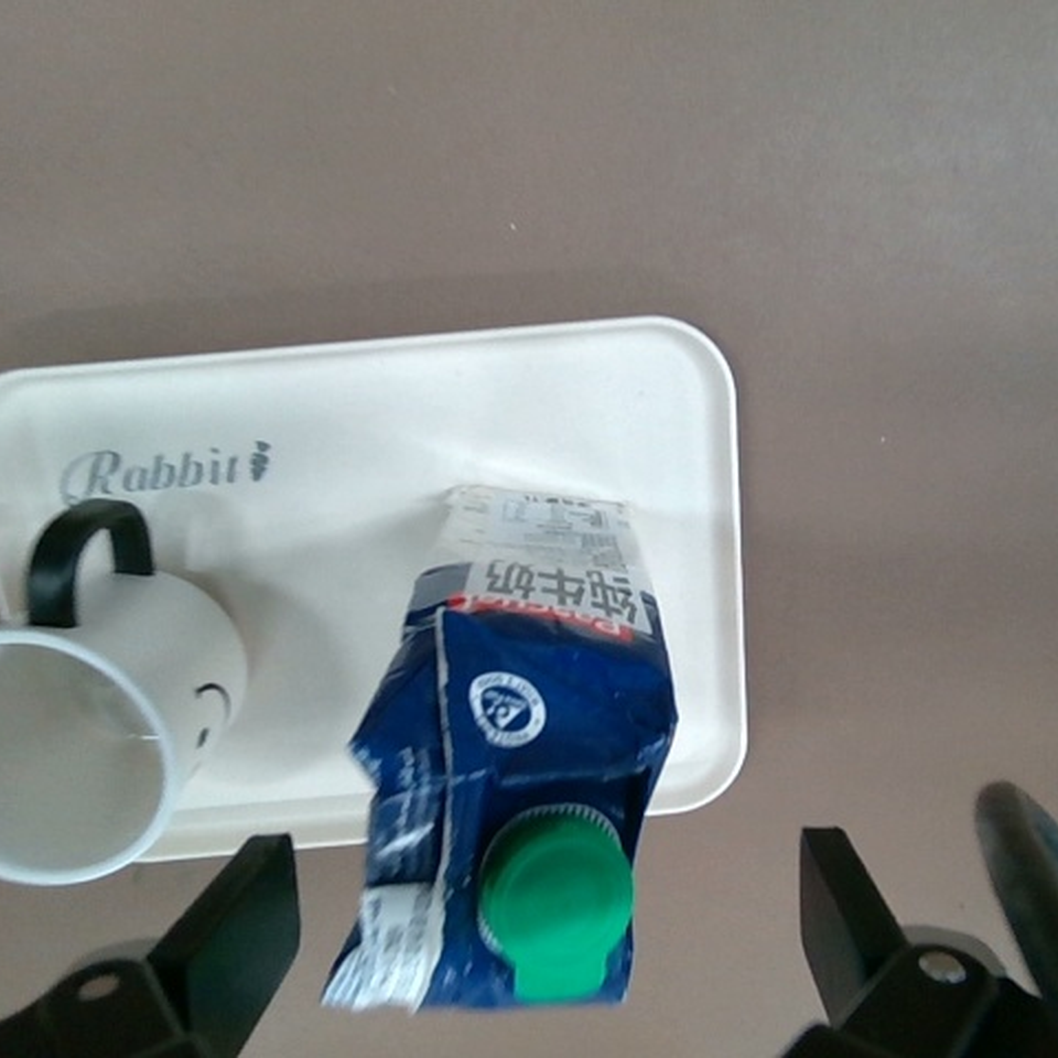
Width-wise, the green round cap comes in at 0.030 metres.
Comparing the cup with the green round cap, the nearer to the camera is the green round cap.
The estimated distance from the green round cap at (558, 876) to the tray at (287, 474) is 0.234 metres.
